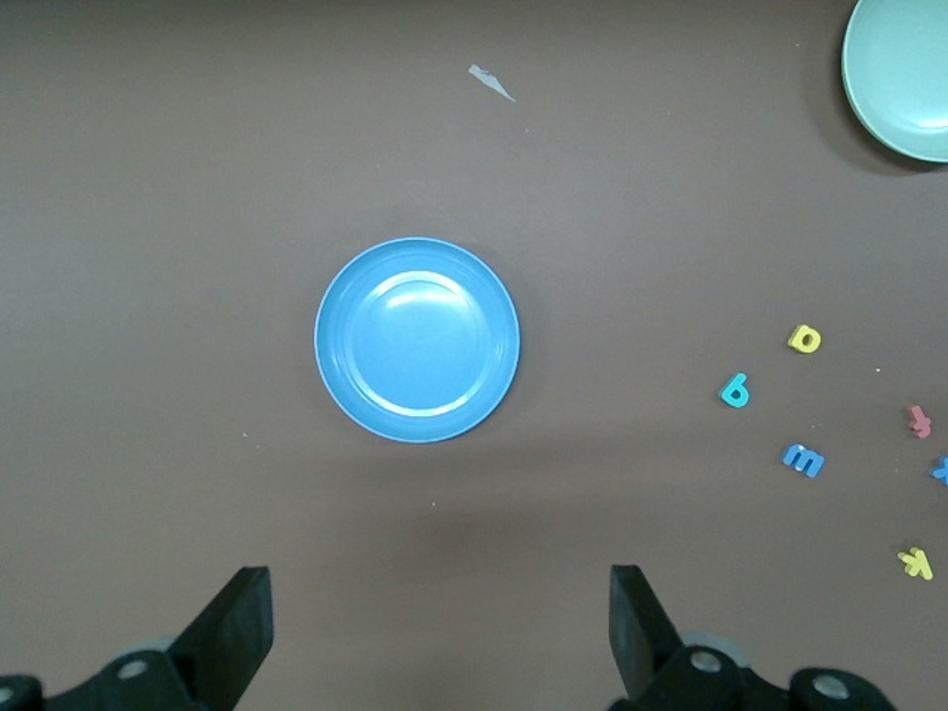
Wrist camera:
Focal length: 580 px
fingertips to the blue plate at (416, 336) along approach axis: 41.0 centimeters
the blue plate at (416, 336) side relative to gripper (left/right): left
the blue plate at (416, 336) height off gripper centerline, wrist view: up: 5.1 centimeters
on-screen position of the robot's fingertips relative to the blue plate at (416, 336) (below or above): below
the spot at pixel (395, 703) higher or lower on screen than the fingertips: lower
